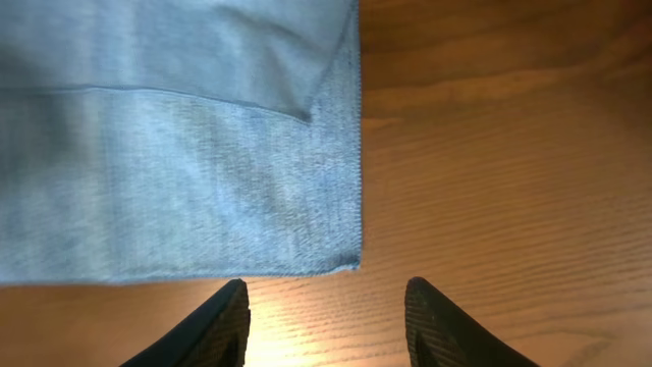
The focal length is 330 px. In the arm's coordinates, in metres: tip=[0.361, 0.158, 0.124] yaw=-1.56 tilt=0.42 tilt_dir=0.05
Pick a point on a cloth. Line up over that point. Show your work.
Cloth: at (179, 101)
Spot straight below the gripper: (327, 231)
Gap right in the picture ≈ -0.101 m
Gap up in the picture ≈ 0.089 m
Picture right, in the arm's axes = (cos(yaw), sin(yaw)) = (cos(-1.56), sin(-1.56)) = (0.011, -1.000)
Picture up, in the arm's axes = (-sin(yaw), cos(yaw)) = (1.000, 0.011)
Move = gap right · picture right + gap up · picture up = -0.101 · (0.011, -1.000) + 0.089 · (1.000, 0.011) = (0.088, 0.102) m
Target = tip + move = (0.361, 0.158) + (0.088, 0.102) = (0.449, 0.260) m
Distance to move = √(0.088² + 0.102²) = 0.135 m
Lined up before the move (within 0.02 m)? 0.135 ≥ 0.02, so no
